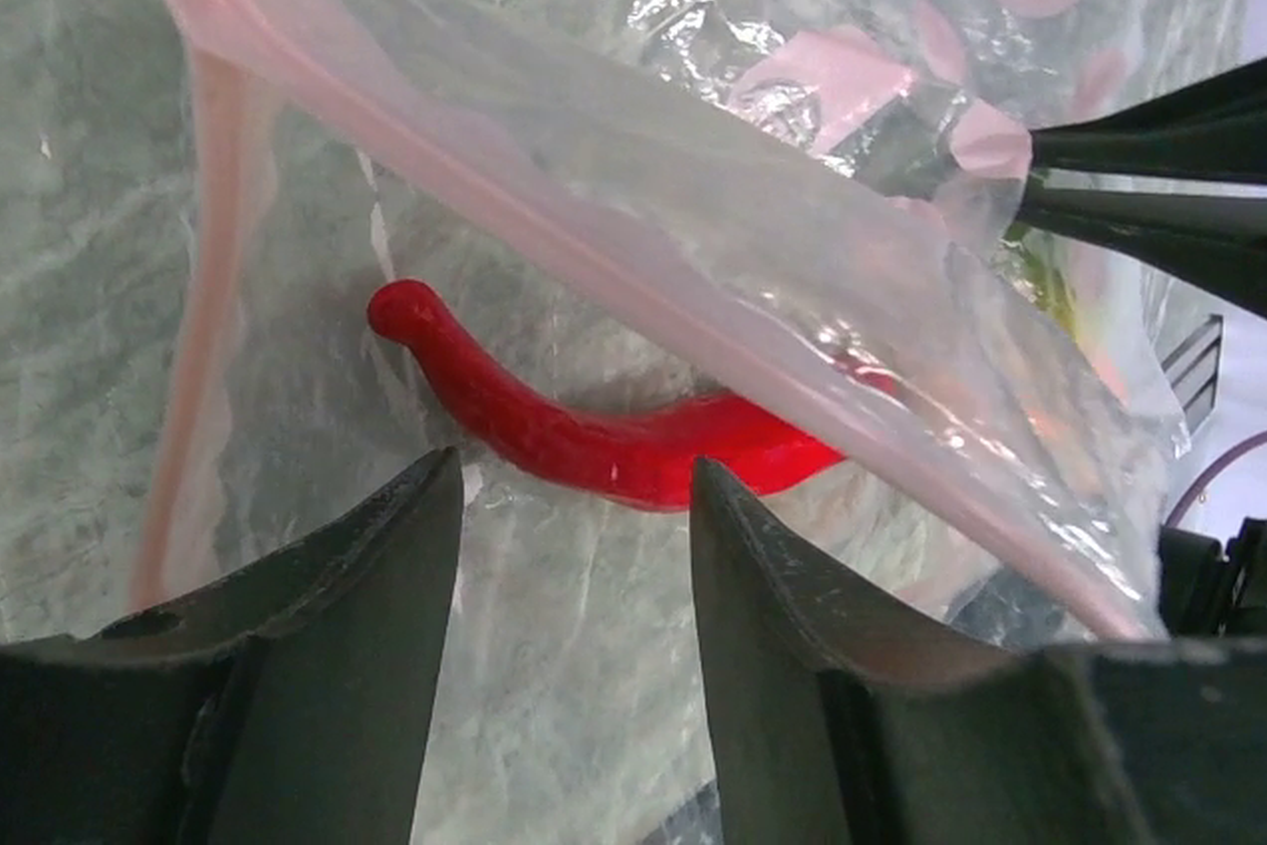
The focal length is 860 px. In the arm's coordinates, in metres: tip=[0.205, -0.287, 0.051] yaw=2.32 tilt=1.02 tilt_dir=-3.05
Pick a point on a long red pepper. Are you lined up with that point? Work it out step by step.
Long red pepper: pixel (606, 437)
Spot straight below the gripper: (482, 445)
Offset right in the image ≈ 0.026 m
Offset up in the image ≈ -0.001 m
Image right, in the arm's axes = (cos(yaw), sin(yaw)) = (cos(2.32), sin(2.32)) = (-0.681, 0.732)
Image up, in the arm's axes = (-sin(yaw), cos(yaw)) = (-0.732, -0.681)
Move = offset right × image right + offset up × image up = 0.026 × (-0.681, 0.732) + (-0.001) × (-0.732, -0.681) = (-0.017, 0.020) m
New position = tip + move = (0.205, -0.287) + (-0.017, 0.020) = (0.188, -0.267) m
Length of the move = √((-0.017)² + 0.020²) = 0.026 m
Lined up (within 0.02 m)? 0.026 ≥ 0.02, so no
